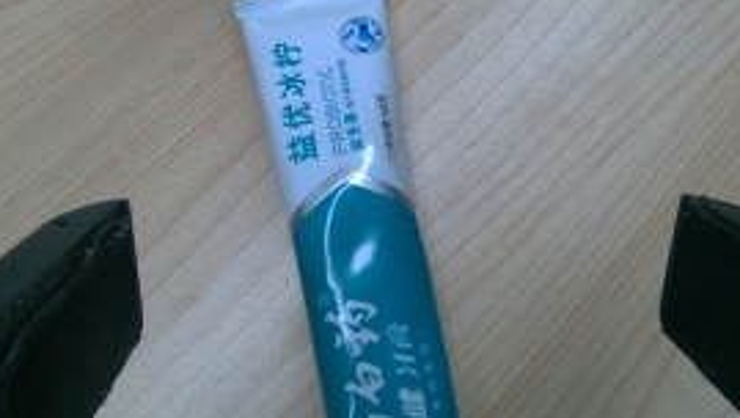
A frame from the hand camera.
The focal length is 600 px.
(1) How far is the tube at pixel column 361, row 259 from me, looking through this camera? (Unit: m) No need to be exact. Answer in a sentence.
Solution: From the lens, the tube at pixel column 361, row 259 is about 0.15 metres away.
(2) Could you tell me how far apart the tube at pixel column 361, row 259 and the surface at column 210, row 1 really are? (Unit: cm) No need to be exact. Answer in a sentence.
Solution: From the tube at pixel column 361, row 259 to the surface at column 210, row 1 it is 10 centimetres.
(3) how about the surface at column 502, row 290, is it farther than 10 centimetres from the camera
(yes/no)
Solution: yes
